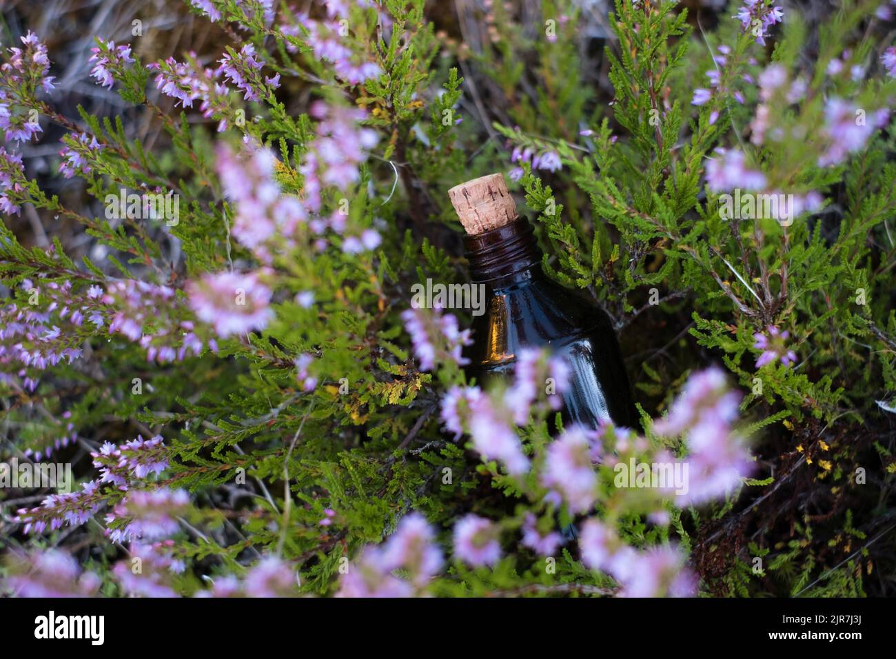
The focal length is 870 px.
Prompt: What's the minimum gripper opening that fits around the purple heather flower @ <707, 436>?
Response: 2.3 cm

Prompt: Measure how far the purple heather flower @ <707, 436> and the brown glass bottle @ <542, 320> are from each other.
Response: 10.6 cm

Prompt: Does the brown glass bottle @ <542, 320> surpass 10 cm in width?
Response: no

Prompt: Looking at the cork stopper @ <483, 203>, how wide is it?
Response: 2.5 cm

